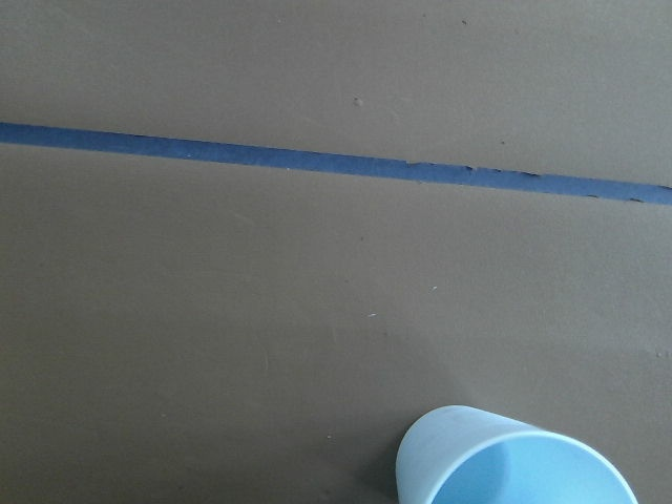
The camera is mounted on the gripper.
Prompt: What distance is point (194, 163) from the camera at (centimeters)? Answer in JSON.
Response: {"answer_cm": 24.2}

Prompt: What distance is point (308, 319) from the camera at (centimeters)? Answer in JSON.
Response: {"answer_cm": 24.0}

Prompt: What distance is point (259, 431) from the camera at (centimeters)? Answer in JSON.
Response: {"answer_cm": 23.4}

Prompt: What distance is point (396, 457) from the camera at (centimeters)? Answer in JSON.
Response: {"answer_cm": 23.5}

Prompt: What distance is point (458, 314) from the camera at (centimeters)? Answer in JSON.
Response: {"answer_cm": 24.4}

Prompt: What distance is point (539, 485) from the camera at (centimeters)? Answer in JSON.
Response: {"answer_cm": 21.6}

